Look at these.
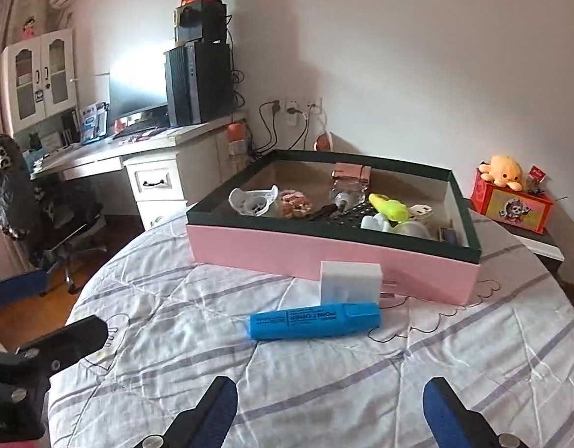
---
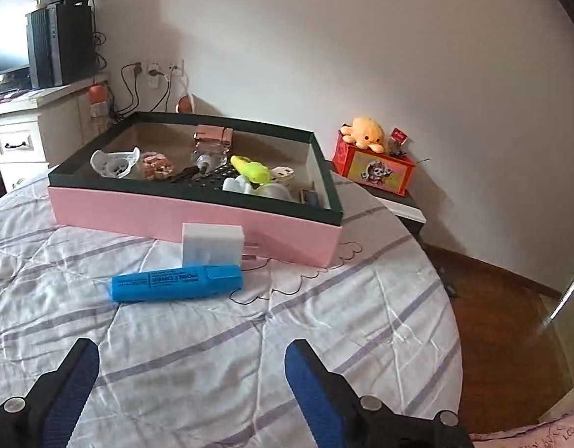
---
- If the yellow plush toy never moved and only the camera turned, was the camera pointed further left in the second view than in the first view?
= no
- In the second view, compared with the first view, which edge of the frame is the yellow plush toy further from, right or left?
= right
